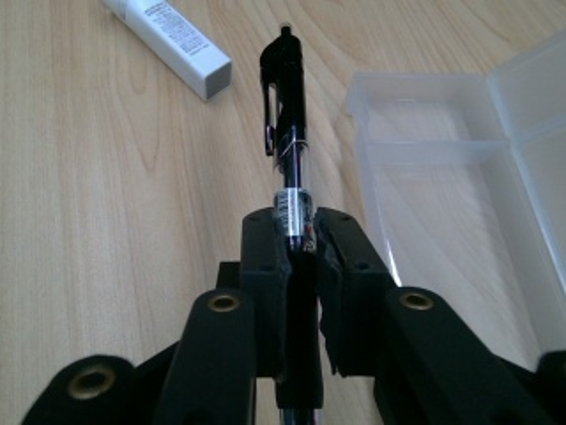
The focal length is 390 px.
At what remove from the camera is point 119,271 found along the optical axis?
6.34 inches

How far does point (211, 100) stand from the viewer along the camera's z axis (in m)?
0.203

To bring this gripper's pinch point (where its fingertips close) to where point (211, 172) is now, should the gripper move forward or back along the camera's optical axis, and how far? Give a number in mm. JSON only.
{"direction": "forward", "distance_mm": 73}

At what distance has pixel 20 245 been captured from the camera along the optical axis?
6.30 inches

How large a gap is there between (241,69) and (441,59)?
121 millimetres

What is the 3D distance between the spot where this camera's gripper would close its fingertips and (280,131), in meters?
0.030

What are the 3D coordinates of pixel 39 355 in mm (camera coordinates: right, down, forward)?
(-95, 56, 144)

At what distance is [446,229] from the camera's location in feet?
0.620

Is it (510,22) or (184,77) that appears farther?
(510,22)

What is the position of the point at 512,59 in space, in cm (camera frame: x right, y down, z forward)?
(13.5, -9.1, 23.3)

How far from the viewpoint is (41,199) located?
169 millimetres

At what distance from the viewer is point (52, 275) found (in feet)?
0.514

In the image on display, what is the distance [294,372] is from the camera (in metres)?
0.085

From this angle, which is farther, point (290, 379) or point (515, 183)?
point (515, 183)

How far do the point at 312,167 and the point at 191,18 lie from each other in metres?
0.120

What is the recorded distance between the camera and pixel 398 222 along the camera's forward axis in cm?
18.7

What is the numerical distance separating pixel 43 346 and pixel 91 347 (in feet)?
0.061

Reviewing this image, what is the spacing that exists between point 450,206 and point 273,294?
14.9 centimetres

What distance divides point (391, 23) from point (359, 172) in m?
0.113

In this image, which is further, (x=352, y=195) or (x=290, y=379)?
(x=352, y=195)

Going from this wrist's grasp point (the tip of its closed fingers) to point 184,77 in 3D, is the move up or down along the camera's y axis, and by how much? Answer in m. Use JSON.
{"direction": "up", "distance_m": 0.077}

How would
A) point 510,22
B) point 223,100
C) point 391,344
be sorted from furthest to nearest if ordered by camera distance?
point 510,22, point 223,100, point 391,344

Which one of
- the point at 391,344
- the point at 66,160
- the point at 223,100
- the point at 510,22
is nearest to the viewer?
the point at 391,344

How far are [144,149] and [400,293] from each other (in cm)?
15.2

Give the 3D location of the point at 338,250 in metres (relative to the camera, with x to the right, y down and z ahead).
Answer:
(0.012, 0.008, 0.082)

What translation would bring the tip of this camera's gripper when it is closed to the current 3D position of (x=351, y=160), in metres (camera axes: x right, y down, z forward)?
(0.032, -0.033, 0.086)

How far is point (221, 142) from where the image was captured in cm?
19.3
